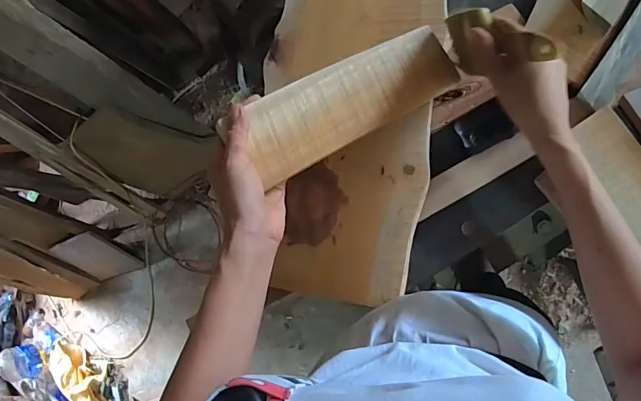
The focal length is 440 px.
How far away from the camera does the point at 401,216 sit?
18.89 inches

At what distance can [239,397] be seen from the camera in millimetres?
223

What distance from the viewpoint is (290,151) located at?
1.337 ft

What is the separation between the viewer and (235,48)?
0.912 metres

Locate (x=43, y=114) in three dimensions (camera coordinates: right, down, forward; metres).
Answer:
(-1.046, -0.346, 1.414)

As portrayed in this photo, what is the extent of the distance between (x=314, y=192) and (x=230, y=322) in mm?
215

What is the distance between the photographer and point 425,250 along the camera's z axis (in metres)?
0.500

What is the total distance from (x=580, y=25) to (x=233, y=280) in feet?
1.596

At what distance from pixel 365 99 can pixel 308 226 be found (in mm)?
169

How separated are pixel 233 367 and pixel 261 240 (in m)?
0.113

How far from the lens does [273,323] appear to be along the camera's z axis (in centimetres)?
141.4

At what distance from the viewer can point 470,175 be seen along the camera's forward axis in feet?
1.587

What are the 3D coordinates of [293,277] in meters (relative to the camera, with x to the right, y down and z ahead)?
(-0.032, 0.092, 0.528)

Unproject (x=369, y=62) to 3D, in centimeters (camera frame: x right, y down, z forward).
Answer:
(5.0, -14.5, 44.3)

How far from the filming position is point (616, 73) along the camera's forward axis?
42.1 centimetres

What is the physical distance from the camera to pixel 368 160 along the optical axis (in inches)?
19.86
